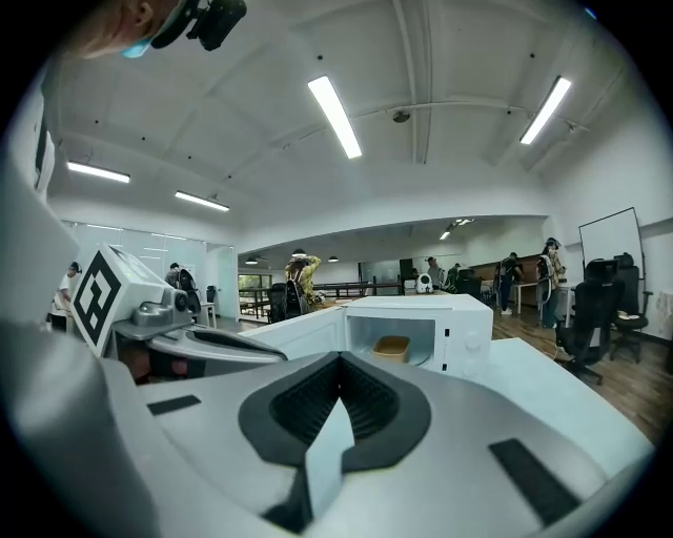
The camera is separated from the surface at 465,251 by 410.4 cm.
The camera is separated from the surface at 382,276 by 475.2 cm.
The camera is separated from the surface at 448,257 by 437.5 cm.
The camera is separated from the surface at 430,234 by 451.1 cm.
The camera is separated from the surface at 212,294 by 421.5 cm.
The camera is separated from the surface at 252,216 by 423.8 cm.
